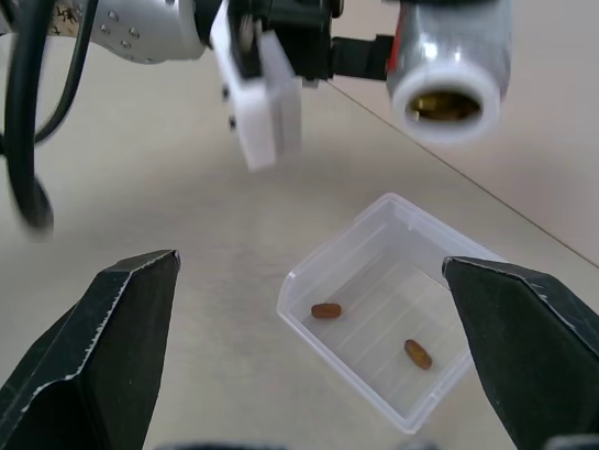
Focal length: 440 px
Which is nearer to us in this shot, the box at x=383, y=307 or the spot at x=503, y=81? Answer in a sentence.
The spot at x=503, y=81 is closer.
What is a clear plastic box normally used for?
Storing or holding things
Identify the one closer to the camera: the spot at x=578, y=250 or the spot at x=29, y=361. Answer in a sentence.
Pretty sure it's the spot at x=29, y=361.
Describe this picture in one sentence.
A view past two dark gripper fingers shows a clear plastic box holding two small brown oval items on a pale surface, with robot hardware and a cable at the top.
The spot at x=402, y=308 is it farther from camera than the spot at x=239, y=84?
yes
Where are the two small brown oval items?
In the clear plastic box
